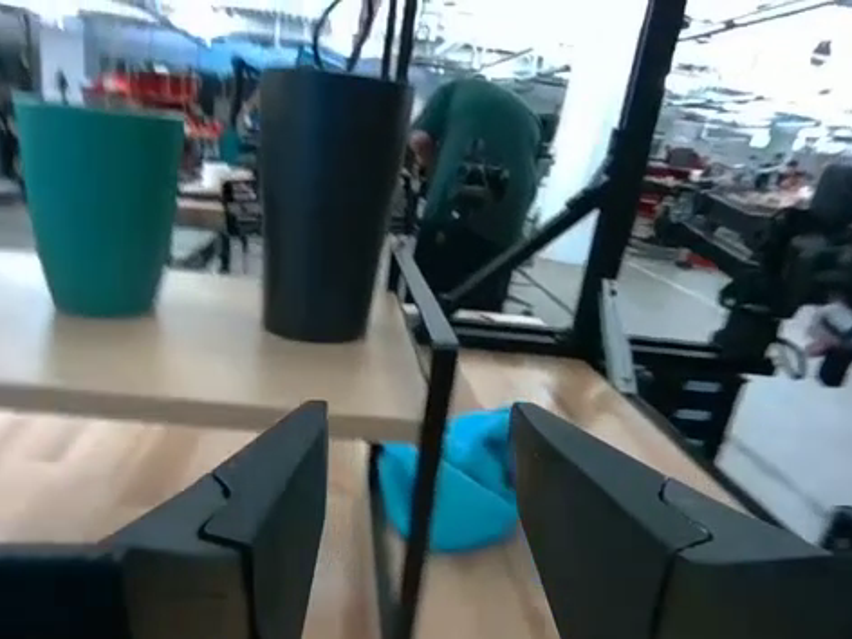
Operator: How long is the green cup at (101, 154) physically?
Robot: 100 mm.
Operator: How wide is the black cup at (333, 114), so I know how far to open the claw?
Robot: 60 mm.
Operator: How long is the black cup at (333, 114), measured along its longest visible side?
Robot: 126 mm.
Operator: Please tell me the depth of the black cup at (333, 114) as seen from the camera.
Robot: 255 mm.
